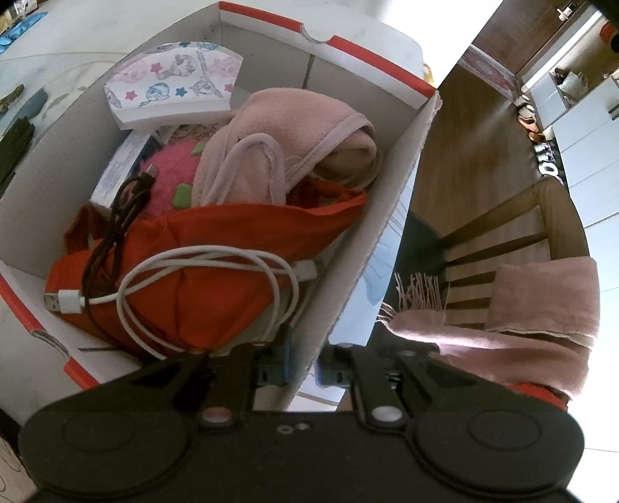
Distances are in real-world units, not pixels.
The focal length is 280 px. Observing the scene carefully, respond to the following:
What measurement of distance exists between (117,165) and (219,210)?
0.366 ft

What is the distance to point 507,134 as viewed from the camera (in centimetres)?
150.4

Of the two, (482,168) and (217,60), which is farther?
(482,168)

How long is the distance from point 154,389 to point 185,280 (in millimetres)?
109

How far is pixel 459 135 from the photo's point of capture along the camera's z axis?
4.487ft

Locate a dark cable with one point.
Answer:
[116,217]

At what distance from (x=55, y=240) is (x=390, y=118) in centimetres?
31.5

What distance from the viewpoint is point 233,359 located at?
0.089 m

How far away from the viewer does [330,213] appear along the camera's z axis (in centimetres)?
16.4

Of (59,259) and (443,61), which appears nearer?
(59,259)

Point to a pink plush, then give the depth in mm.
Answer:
[170, 170], 179 mm

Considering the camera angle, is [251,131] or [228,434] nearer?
[228,434]

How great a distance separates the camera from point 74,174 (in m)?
0.158

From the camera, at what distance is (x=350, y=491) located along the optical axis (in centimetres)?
3.7

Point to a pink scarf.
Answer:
[503, 325]

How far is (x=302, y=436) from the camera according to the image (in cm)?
5.1

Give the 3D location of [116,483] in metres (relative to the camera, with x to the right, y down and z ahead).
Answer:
(-0.031, 0.035, 0.031)

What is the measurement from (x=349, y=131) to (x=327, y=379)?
6.00 inches

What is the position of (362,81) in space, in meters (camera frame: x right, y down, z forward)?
(0.056, -0.179, 0.220)

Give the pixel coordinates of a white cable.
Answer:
(201, 263)

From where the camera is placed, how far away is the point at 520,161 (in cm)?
145.9

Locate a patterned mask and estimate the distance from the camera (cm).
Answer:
(174,89), 16.9 cm
